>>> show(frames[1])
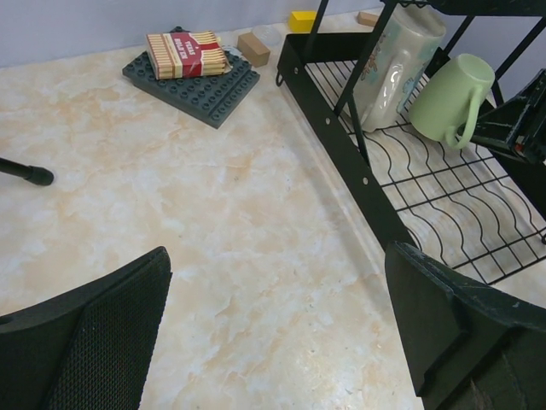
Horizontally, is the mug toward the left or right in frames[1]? right
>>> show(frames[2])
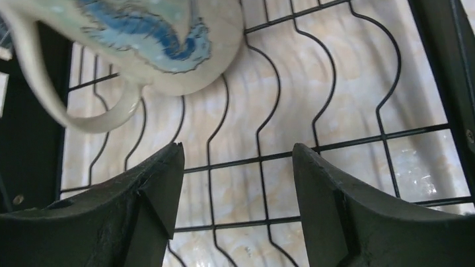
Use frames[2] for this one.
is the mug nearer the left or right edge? left
